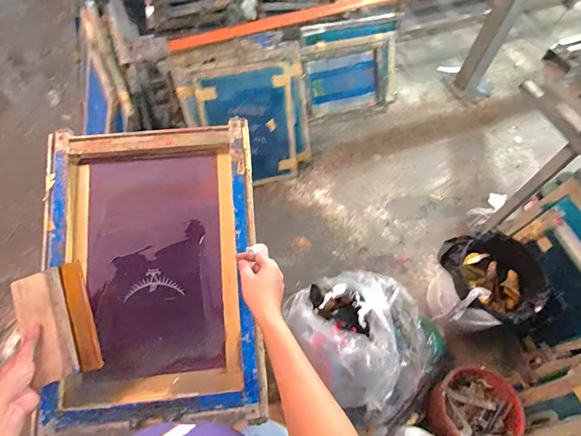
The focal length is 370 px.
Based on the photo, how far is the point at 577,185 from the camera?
1161 millimetres

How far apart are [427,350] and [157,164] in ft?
3.520

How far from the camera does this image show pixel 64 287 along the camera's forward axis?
0.618 meters

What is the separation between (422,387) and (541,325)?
0.465 metres

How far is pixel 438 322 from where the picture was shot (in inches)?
51.25

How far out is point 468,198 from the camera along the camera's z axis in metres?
1.787

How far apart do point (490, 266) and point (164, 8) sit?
5.867ft

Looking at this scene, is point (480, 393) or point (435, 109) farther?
point (435, 109)

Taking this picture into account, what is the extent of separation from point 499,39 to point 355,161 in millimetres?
921

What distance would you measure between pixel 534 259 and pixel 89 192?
1.360 m

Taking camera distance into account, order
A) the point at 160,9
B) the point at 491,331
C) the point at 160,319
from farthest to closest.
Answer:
1. the point at 160,9
2. the point at 491,331
3. the point at 160,319

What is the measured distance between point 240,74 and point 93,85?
63.4cm

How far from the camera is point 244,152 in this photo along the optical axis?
737 mm

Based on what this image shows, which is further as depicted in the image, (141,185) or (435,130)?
(435,130)

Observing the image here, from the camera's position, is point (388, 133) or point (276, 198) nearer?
point (276, 198)

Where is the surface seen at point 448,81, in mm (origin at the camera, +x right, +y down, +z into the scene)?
(917, -791, 2105)

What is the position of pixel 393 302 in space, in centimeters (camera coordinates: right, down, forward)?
(38.0, 31.3, 135.0)

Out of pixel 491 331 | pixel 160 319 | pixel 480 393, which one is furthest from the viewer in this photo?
pixel 491 331

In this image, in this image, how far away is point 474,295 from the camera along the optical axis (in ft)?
3.838

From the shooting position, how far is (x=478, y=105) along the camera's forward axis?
1.989 metres

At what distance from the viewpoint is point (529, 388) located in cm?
124.6

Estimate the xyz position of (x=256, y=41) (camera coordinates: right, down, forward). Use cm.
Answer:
(-16.0, -84.2, 174.0)

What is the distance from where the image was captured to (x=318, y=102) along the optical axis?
1.913 m
